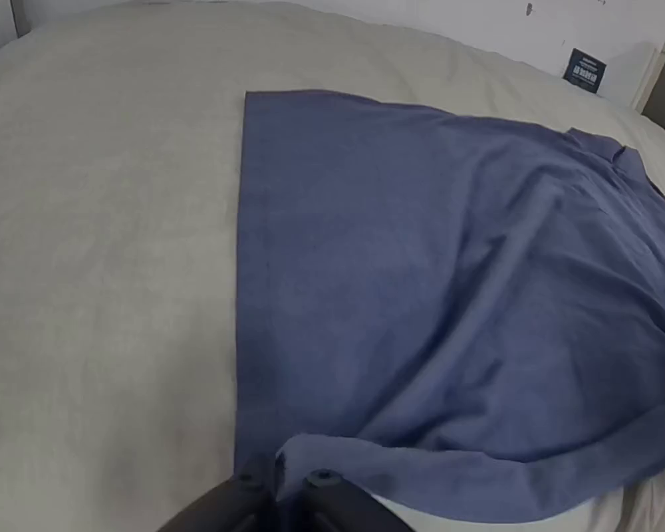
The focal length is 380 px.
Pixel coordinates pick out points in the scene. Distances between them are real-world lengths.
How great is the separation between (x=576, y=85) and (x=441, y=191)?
130.1 centimetres

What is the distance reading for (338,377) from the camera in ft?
0.630

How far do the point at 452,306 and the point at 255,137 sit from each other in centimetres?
22.6

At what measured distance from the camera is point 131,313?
7.69 inches

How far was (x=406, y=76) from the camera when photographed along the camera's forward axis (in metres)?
0.540

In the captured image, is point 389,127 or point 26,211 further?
point 389,127

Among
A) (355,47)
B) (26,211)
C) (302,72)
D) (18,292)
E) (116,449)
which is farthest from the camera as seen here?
(355,47)

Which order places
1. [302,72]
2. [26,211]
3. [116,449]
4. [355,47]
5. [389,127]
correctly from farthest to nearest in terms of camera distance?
[355,47] > [302,72] > [389,127] > [26,211] > [116,449]

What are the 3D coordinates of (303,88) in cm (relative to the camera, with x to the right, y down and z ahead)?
(-3.0, -21.8, 43.1)

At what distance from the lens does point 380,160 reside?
341mm

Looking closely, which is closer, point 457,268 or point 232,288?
point 232,288

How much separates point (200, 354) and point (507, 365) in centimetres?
18.1

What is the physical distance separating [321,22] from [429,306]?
2.521 feet

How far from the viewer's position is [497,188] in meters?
0.341

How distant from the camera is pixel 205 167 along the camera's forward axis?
0.968 ft

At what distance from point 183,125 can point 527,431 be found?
0.378 meters

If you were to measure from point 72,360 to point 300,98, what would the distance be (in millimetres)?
349

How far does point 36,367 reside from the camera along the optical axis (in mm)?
160

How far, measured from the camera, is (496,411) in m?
0.192

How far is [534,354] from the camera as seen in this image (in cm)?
22.4

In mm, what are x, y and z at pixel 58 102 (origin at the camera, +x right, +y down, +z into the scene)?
(-323, -210, 352)

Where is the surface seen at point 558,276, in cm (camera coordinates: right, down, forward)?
(18.5, 0.5, 27.8)

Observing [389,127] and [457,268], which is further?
[389,127]
